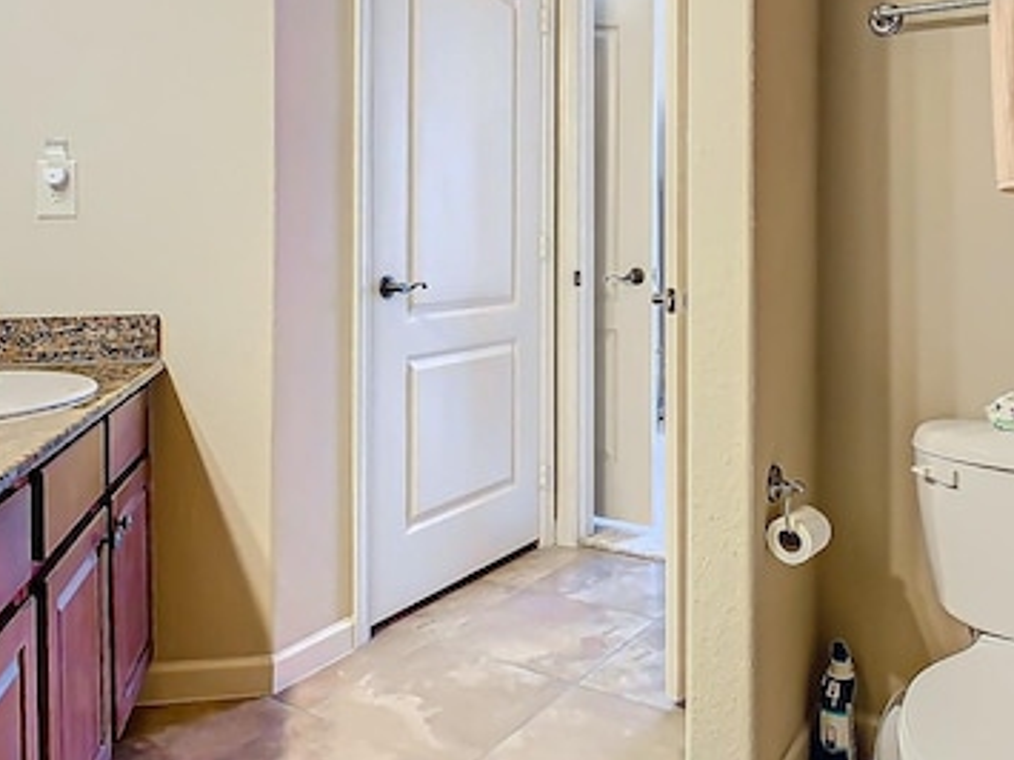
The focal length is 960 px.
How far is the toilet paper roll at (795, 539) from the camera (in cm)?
169.9
